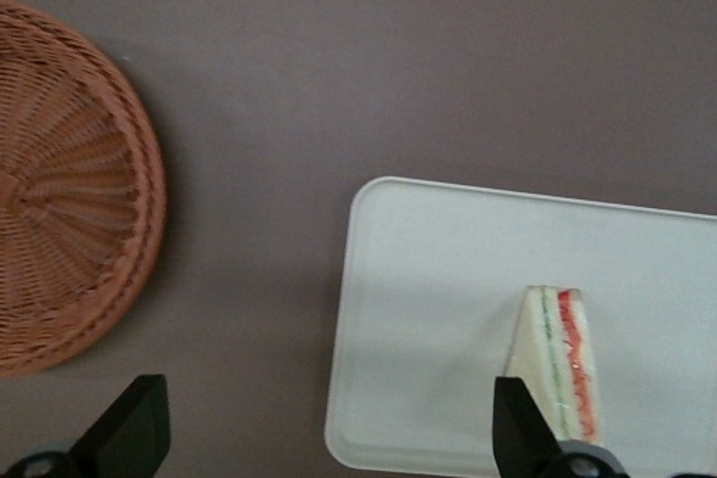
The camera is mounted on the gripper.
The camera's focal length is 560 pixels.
1. How far off is the basket at pixel (x=13, y=184) from the fingertips in each gripper direction?
0.287 meters to the left, 0.020 meters up, 0.303 meters forward
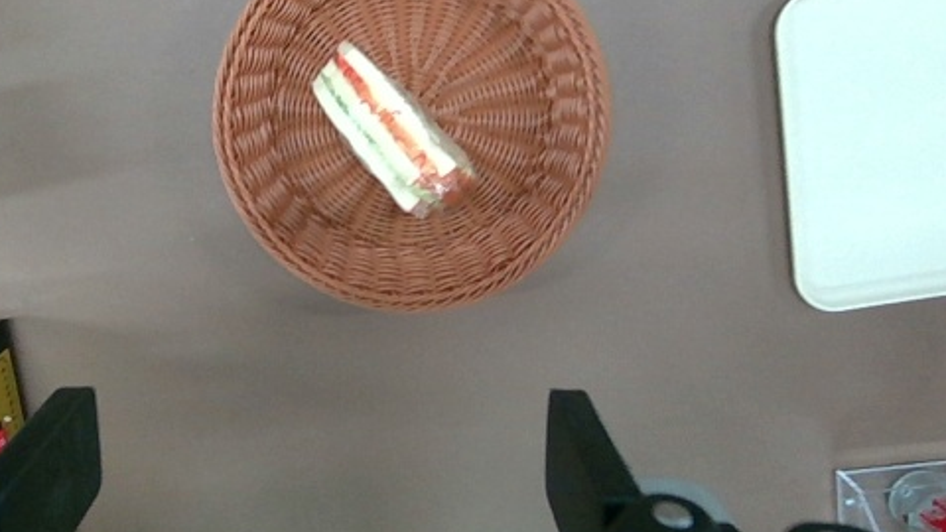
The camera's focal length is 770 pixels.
2. How far off is the sandwich from the fingertips in each gripper direction?
0.017 meters to the right, 0.010 meters up, 0.367 meters forward
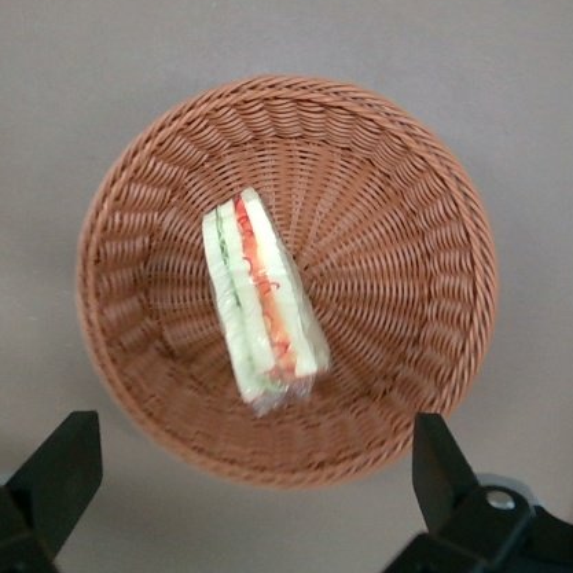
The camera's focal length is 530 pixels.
3. How far off is the basket at pixel (x=407, y=230) from the fingertips in each gripper direction?
0.094 meters to the right, 0.027 meters up, 0.246 meters forward
